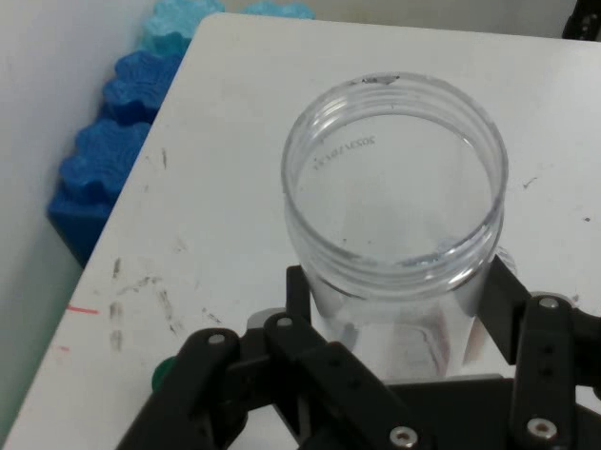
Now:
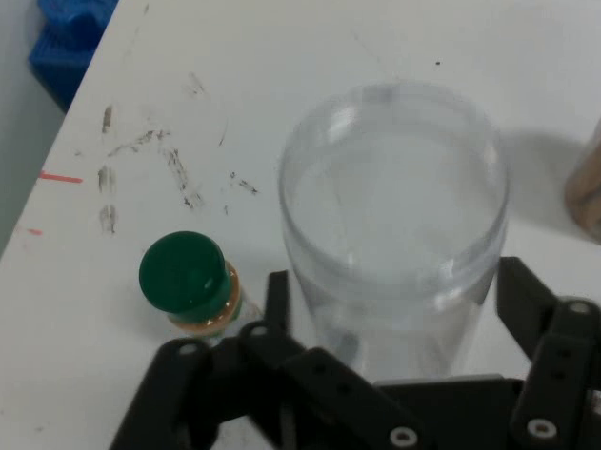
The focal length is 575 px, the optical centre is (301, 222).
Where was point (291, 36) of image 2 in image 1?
[247, 212]
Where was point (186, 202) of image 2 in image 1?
[171, 328]
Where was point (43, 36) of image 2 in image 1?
[59, 192]
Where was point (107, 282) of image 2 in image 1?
[115, 385]
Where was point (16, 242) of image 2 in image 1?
[50, 356]
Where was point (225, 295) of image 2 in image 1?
hidden
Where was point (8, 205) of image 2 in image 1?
[20, 320]
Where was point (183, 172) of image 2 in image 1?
[170, 307]
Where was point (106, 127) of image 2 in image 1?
[115, 273]
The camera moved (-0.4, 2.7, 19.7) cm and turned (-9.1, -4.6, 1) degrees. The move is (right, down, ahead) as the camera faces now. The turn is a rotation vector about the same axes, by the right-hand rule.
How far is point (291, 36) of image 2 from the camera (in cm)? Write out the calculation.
Same point in image 1: (247, 212)
Lens distortion: small
With the camera's turn undone = (247, 212) rotated by (9.1, 4.6, -1) degrees = (292, 120)
Disparity in y = 120 - 36 = 84 px
Pixels from centre = 120 - 222 = -102 px
Depth = (focal length × move down - pixels from centre × move ahead) / disparity = (575 × 2.7 - (-102) × 19.7) / 84 = (1552.5 - (-2009.4)) / 84 = 3561.9 / 84 = 42.4 cm
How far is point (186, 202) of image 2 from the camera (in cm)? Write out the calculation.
Same point in image 1: (171, 328)
Lens distortion: small
With the camera's turn undone = (171, 328) rotated by (9.1, 4.6, -1) degrees = (222, 236)
Disparity in x = 222 - 186 = 36 px
Pixels from centre = 222 - 301 = -79 px
Depth = (focal length × move right - pixels from centre × move ahead) / disparity = (575 × (-0.4) - (-79) × 19.7) / 36 = (-230 - (-1556.3)) / 36 = 1326.3 / 36 = 36.8 cm
